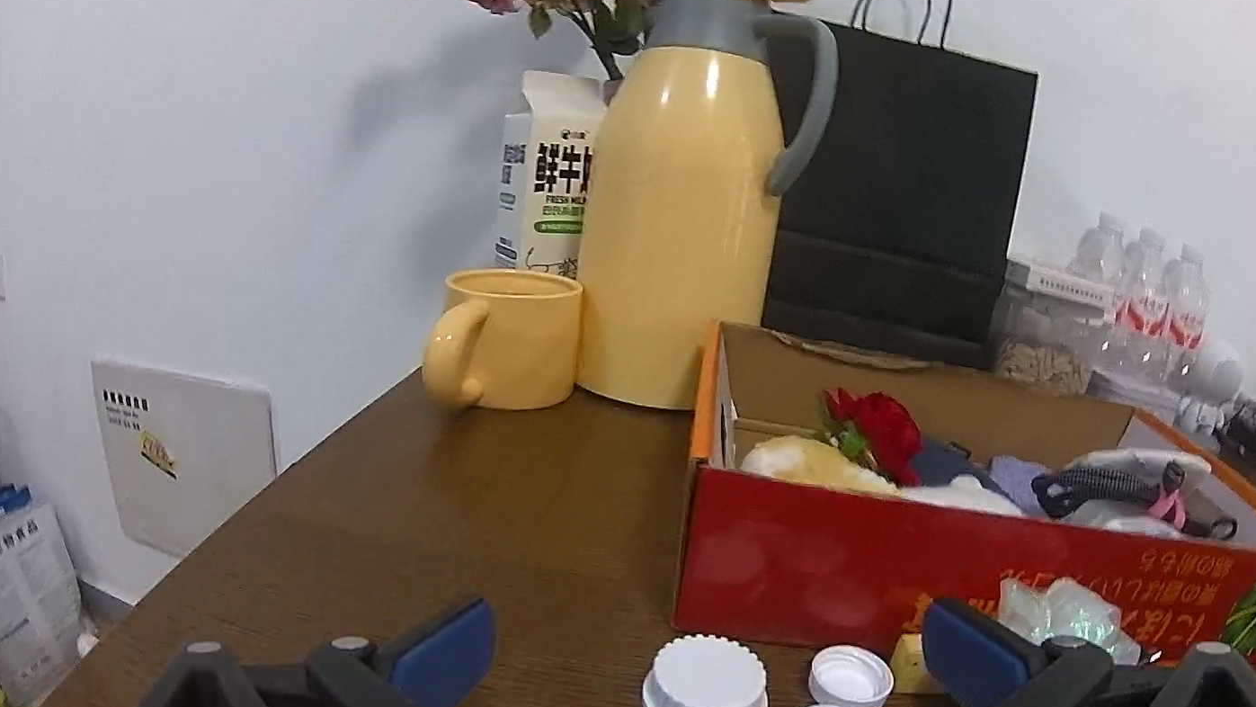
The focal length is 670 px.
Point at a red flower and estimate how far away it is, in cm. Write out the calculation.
Position in the image: (886, 425)
Edge pixels: (824, 401), (916, 453)
Size in pixels = sqrt((916 - 824)**2 + (453 - 401)**2) = 106 px
Physical size ~ 4.9 cm
Depth = focal length * physical size / size in pixels = 670 * 4.9 / 106 = 31.0 cm
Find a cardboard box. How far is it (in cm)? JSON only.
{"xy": [776, 564], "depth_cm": 23.0}
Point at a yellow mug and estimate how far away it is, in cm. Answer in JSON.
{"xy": [501, 344], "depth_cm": 40.3}
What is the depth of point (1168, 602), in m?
0.233
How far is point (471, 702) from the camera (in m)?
0.195
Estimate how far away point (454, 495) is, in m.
0.314
